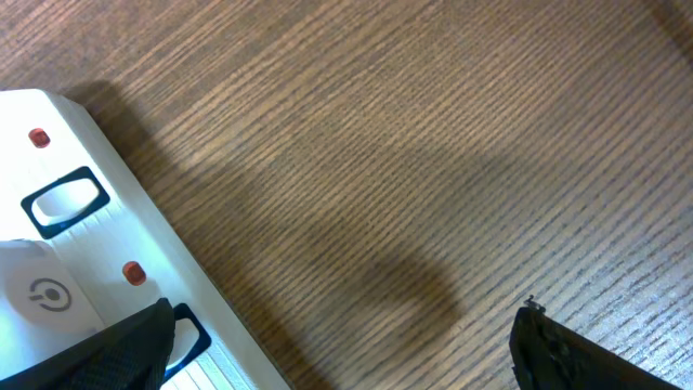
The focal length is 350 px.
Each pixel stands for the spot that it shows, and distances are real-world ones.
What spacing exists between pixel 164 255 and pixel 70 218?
0.096 ft

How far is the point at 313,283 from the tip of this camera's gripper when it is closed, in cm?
2.9

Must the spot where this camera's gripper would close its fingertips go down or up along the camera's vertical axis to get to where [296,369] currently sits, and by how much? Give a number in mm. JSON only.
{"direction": "down", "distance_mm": 25}

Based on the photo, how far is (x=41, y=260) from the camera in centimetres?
8.5

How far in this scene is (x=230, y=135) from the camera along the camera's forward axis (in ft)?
0.43

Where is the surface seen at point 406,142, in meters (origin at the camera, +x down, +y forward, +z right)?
(-0.018, 0.125, 0.023)

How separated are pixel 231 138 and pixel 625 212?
0.458 ft

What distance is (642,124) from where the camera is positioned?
4.68 inches

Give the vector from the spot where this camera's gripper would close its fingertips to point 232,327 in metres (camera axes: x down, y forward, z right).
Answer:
(0.008, 0.017, -0.035)

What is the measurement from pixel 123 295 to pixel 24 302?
0.03 metres

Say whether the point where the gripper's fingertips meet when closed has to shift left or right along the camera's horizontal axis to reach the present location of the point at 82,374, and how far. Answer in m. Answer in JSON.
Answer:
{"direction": "left", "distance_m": 0.047}

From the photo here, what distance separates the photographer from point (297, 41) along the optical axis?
0.13 m

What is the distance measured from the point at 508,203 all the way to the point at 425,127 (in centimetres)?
3.9

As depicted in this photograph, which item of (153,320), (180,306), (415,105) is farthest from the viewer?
(415,105)

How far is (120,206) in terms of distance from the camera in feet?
0.36

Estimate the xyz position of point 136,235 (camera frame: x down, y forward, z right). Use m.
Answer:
(0.013, 0.108, -0.064)

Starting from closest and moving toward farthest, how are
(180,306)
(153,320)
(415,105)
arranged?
(153,320)
(180,306)
(415,105)

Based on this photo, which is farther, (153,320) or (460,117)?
(460,117)

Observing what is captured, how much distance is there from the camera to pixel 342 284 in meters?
0.12

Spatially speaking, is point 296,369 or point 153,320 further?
point 296,369

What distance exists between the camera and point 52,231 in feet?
0.34

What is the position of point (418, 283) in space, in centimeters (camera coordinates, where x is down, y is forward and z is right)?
(3.0, 11.9, 2.6)

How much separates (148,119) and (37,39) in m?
0.06

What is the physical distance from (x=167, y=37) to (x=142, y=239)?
0.267ft

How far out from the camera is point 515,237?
118mm

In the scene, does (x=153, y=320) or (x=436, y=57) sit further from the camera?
(x=436, y=57)

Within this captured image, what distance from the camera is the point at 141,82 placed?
0.14 m
